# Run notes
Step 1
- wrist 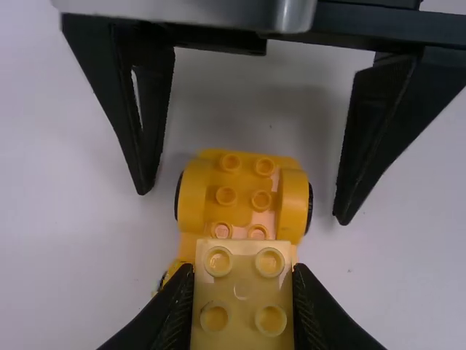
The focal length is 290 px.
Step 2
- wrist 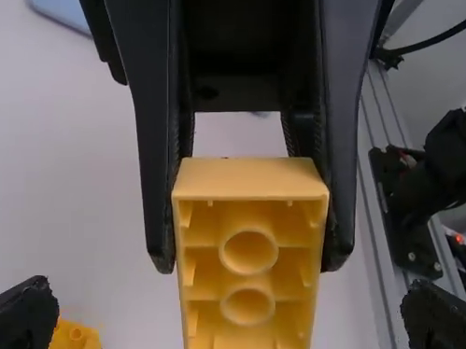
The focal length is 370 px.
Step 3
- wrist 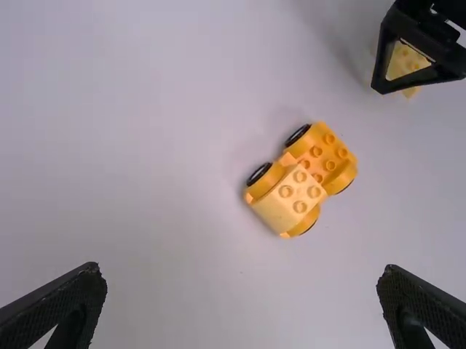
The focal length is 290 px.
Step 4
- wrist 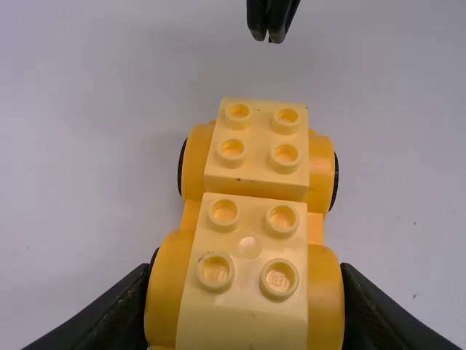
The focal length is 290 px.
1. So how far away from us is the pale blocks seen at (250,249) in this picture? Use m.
about 0.076 m
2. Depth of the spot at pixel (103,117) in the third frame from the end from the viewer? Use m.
about 0.412 m
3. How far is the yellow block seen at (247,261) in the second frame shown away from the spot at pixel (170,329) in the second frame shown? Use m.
about 0.262 m
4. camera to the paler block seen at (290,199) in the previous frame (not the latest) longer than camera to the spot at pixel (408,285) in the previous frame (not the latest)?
yep
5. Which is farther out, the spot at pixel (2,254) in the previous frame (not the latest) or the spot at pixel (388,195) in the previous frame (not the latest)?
the spot at pixel (388,195) in the previous frame (not the latest)
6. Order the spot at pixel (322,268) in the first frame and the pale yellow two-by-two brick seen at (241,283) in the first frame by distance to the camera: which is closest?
the pale yellow two-by-two brick seen at (241,283) in the first frame
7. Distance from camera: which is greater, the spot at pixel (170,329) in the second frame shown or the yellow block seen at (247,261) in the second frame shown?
the spot at pixel (170,329) in the second frame shown
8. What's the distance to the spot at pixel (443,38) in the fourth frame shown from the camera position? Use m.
about 0.203 m
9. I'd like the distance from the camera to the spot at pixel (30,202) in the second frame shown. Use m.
about 0.319 m
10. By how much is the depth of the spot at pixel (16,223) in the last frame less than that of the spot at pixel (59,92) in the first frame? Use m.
0.052 m
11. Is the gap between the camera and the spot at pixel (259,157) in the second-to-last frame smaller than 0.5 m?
yep
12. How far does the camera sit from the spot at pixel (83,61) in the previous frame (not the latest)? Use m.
about 0.226 m
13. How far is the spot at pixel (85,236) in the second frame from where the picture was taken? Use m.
about 0.323 m
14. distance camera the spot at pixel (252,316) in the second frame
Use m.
about 0.085 m
